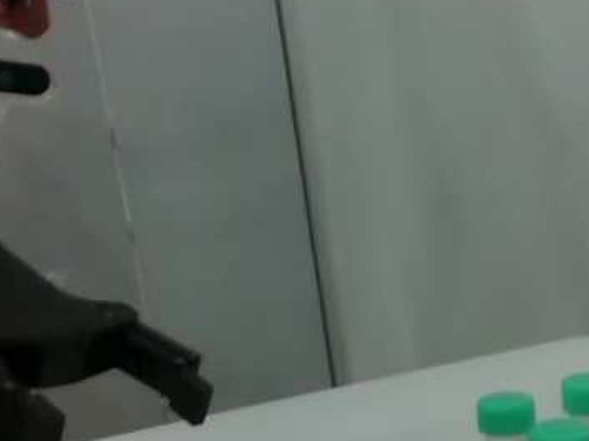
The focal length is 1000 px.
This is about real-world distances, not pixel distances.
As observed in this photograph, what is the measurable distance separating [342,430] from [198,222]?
1.267 meters

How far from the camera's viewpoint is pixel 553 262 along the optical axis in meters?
1.025

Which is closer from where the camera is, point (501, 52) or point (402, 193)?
point (501, 52)

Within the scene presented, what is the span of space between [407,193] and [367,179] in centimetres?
16.8

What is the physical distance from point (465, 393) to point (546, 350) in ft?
0.428

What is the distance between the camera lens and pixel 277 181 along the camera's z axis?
6.441 ft

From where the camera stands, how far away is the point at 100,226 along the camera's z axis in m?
1.982

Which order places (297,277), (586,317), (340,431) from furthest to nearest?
1. (297,277)
2. (586,317)
3. (340,431)

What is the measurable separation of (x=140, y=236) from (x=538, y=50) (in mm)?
1131

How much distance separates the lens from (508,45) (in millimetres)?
1047

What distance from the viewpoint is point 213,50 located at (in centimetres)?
187.6

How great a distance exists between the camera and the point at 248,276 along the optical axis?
79.08 inches

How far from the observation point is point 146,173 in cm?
193.1

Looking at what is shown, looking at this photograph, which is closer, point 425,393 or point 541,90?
point 425,393

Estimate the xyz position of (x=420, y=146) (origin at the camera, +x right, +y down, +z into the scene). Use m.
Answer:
(0.167, -0.098, 1.329)

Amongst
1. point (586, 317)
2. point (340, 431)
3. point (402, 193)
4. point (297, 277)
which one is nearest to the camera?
point (340, 431)

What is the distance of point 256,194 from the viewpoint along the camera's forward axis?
1.965 m

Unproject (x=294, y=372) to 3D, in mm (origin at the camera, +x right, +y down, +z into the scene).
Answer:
(-1, 318, 2099)

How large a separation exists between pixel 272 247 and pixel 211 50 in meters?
0.396

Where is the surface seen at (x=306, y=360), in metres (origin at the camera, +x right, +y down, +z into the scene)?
(0.023, 0.293, 2.091)

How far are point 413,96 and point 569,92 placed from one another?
0.391 m

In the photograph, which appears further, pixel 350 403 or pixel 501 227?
pixel 501 227

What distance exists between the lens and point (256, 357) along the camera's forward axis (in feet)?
6.852
